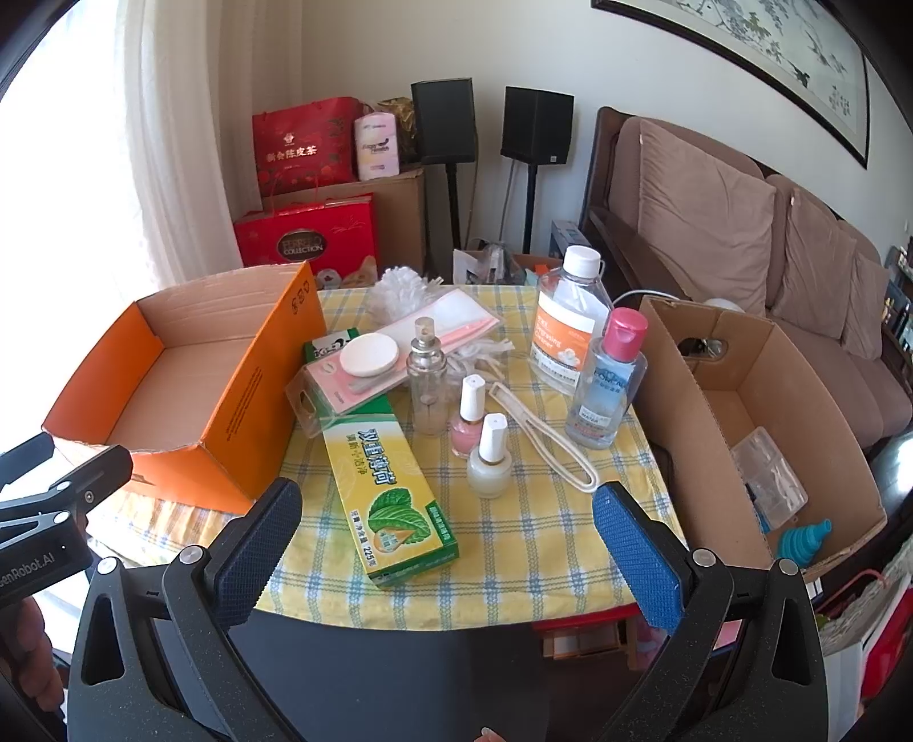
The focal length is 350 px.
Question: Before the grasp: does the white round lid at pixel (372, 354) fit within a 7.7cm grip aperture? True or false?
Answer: True

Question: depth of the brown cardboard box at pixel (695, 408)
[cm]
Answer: 24.3cm

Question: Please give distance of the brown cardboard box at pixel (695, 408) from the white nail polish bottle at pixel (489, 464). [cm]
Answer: 18.5cm

